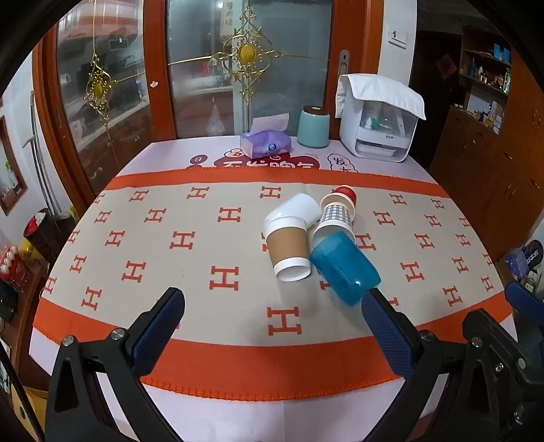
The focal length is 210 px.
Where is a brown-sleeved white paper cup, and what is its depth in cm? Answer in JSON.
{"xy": [289, 248], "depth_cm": 29.4}
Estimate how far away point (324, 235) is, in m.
0.333
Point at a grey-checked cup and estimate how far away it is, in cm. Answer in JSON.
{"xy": [335, 216], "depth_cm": 33.1}
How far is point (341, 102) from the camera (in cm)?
62.6
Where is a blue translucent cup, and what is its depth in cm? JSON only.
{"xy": [345, 267], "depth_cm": 27.9}
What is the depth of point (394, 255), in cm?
35.8
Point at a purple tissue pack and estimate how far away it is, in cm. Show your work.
Location: (265, 143)
Edge pixels: (240, 147), (291, 139)
Apparent span = sqrt((291 - 240)**2 + (147 - 139)**2) = 52 px
Real span ~ 15.6 cm
Depth = focal length * real span / apparent span = 210 * 15.6 / 52 = 63.0 cm
